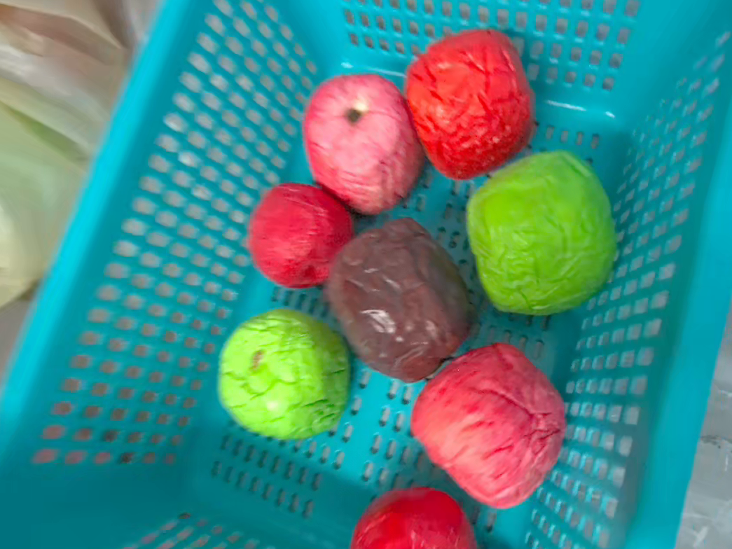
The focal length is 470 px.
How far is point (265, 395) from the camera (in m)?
0.22
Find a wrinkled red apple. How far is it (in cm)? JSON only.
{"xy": [412, 547], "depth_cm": 20.5}
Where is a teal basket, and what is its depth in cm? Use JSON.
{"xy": [122, 495], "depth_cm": 25.0}
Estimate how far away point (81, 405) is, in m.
0.22
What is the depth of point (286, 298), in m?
0.30
